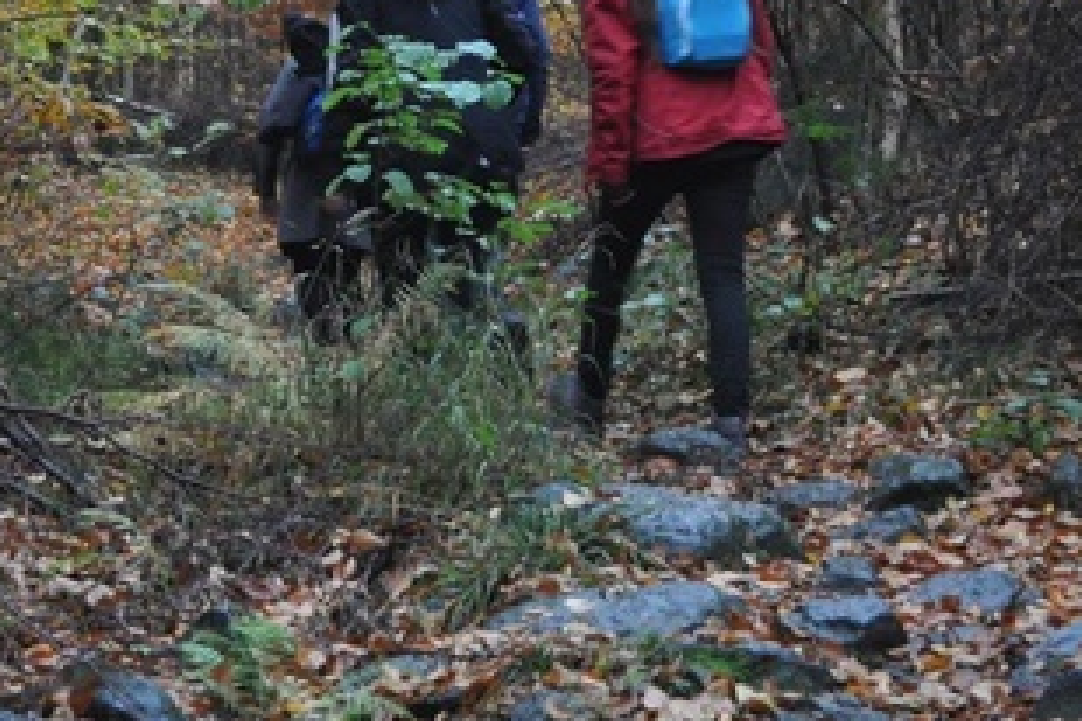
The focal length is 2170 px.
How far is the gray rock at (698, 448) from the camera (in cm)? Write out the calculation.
Endpoints: (639, 439), (744, 448)
Physical size ≈ 39.9 cm
Size in pixels = √((744 − 639)² + (448 − 439)²) = 105 px
Depth = focal length × physical size ÷ size in pixels = 2170 × 39.9 ÷ 105 = 824.6 cm
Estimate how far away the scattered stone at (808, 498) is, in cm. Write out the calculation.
Endpoints: (769, 497), (858, 490)
Physical size ≈ 31.4 cm
Size in pixels = √((858 − 769)² + (497 − 490)²) = 89 px
Depth = focal length × physical size ÷ size in pixels = 2170 × 31.4 ÷ 89 = 765.6 cm
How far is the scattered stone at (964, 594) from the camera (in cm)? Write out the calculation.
Endpoints: (914, 591), (1027, 591)
Physical size ≈ 34.0 cm
Size in pixels = 1027 − 914 = 113 px
Depth = focal length × physical size ÷ size in pixels = 2170 × 34.0 ÷ 113 = 652.9 cm
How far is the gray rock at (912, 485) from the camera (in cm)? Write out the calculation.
Endpoints: (869, 483), (970, 480)
Physical size ≈ 35.2 cm
Size in pixels = √((970 − 869)² + (483 − 480)²) = 101 px
Depth = focal length × physical size ÷ size in pixels = 2170 × 35.2 ÷ 101 = 756.3 cm
